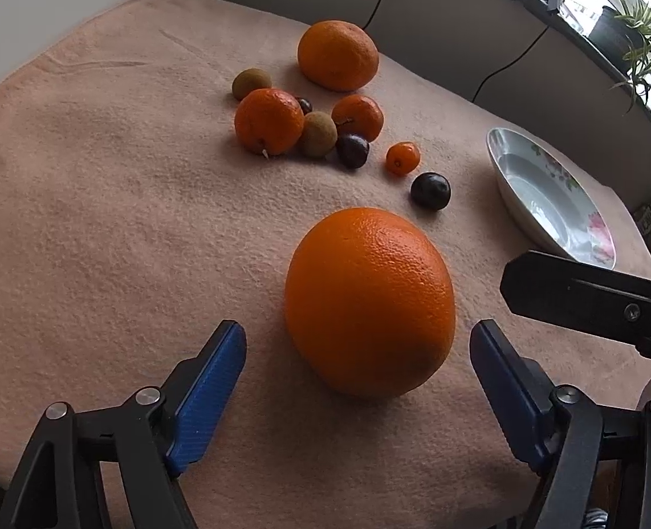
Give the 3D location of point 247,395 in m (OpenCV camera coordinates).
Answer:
(-0.030, 0.050, 0.124)

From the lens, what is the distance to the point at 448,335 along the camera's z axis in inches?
4.52

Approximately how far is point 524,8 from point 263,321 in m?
0.591

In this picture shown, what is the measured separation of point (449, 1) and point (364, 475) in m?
0.572

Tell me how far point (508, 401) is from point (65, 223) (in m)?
0.179

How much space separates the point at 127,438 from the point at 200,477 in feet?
0.173

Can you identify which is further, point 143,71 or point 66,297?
point 143,71

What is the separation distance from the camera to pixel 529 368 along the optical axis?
0.079 metres

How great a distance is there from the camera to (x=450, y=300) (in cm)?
11.7

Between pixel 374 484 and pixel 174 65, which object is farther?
pixel 174 65

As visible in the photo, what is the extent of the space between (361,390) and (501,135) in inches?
11.60

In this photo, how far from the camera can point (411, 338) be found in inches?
4.13

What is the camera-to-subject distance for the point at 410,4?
404 mm

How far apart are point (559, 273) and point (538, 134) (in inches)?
25.63

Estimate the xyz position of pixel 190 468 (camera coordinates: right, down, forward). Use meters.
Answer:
(-0.049, 0.073, 0.102)

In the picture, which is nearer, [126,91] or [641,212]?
[126,91]

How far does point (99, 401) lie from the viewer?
100 millimetres

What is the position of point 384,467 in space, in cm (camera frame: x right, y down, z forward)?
(2.2, 8.4, 12.5)

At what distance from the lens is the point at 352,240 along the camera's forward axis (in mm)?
115

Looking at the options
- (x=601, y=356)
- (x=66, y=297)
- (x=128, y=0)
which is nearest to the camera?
(x=66, y=297)

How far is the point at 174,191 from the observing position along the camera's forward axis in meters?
0.162

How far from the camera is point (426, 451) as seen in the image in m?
0.133

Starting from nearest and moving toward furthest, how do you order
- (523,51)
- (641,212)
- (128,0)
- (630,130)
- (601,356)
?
(601,356)
(128,0)
(523,51)
(630,130)
(641,212)
